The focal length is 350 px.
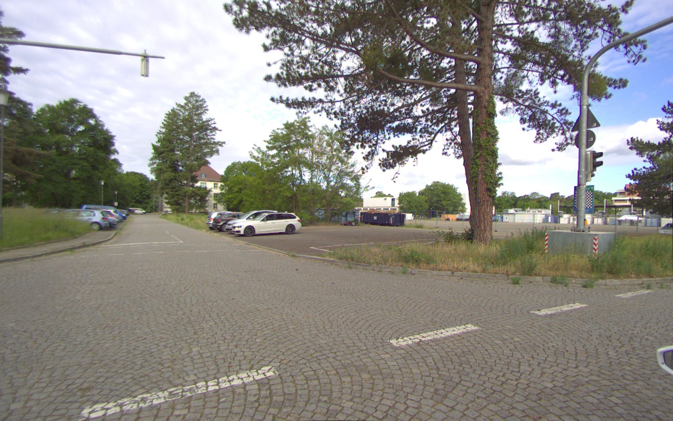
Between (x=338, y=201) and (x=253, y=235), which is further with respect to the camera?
(x=338, y=201)

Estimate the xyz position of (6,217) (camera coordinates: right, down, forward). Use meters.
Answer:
(-13.45, 0.17, 13.95)

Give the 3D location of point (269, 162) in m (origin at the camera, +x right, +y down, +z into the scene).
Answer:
(-6.16, -4.30, 30.31)

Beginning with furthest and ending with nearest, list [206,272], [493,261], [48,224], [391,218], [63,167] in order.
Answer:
[63,167] → [391,218] → [48,224] → [493,261] → [206,272]

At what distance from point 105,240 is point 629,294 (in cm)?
1993

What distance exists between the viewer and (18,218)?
15802mm

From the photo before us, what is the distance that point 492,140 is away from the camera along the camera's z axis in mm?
12924

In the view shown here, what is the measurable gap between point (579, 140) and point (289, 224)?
1677 cm

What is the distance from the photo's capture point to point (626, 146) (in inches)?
1593

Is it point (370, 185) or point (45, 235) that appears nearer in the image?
point (45, 235)

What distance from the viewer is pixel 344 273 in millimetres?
8735

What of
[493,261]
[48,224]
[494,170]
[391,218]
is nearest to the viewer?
[493,261]

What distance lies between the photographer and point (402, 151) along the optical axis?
17.4 metres

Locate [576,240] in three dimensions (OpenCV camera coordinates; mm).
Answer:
(7073, 770, 10263)

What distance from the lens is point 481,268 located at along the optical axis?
8.95 meters

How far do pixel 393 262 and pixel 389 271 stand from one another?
2.02ft

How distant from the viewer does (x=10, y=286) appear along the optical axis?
6.71 meters

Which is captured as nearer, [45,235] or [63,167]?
[45,235]

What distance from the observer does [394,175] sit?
19.5 metres

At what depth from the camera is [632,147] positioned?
130 ft

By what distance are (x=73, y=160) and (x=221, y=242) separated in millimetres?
83461

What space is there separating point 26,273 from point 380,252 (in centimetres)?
896

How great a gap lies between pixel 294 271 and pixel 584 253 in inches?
306
